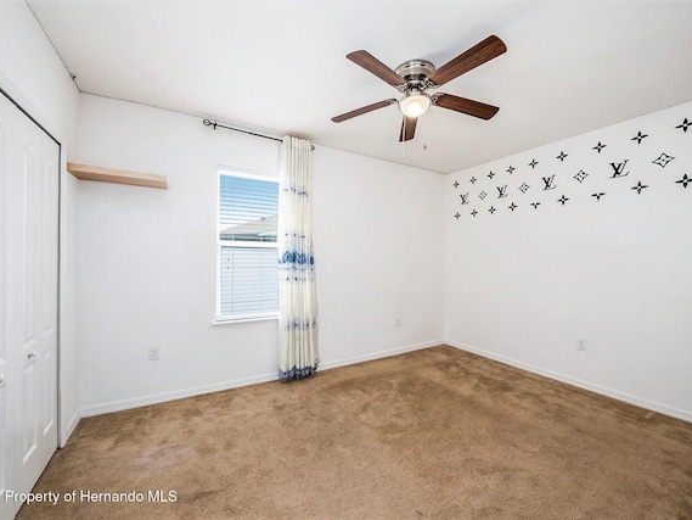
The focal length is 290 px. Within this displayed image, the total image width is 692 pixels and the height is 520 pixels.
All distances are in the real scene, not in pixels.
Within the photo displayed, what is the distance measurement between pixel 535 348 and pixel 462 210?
203 cm

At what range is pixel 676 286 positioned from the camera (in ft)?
8.14

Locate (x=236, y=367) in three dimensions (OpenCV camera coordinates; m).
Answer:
(-1.10, 1.08, 2.90)

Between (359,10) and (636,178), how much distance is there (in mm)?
2907

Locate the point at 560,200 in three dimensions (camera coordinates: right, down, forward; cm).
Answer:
(235, -66, 319)

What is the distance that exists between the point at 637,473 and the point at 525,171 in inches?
115

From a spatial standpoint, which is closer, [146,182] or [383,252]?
[146,182]

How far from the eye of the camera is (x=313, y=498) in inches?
62.4

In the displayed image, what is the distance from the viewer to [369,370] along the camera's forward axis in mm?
3373

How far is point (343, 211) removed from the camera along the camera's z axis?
11.6ft

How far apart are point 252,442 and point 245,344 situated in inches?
41.8

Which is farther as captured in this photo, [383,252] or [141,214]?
[383,252]

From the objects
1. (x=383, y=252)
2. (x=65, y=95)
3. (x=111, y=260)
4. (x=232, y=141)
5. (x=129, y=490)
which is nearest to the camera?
(x=129, y=490)

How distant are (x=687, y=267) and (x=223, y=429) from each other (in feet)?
13.1

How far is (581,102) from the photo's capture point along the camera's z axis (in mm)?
2439

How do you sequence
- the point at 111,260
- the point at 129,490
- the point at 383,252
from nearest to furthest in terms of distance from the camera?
the point at 129,490
the point at 111,260
the point at 383,252

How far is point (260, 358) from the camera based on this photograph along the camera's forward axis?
302 centimetres

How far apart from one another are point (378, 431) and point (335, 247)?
1.97 metres

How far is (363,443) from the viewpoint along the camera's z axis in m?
2.06

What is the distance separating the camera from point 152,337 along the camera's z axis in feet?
8.32

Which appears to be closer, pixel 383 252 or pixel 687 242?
pixel 687 242

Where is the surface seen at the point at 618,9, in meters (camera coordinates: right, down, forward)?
(1.45, -1.33, 1.54)

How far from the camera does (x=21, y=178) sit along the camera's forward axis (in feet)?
4.93
